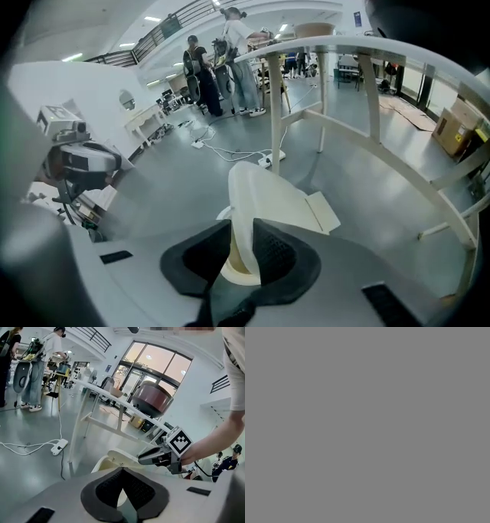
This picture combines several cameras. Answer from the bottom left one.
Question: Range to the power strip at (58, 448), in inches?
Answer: Around 24.1 inches.

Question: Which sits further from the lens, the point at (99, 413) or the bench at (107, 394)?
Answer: The point at (99, 413) is the farther one.

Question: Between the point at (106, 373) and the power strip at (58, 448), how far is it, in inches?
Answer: It comes to 183.9 inches.

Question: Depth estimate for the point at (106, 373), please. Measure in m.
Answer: Estimated at 3.859 metres.

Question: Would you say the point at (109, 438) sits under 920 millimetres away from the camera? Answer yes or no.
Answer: no

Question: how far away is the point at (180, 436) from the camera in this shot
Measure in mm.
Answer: Around 175 millimetres.

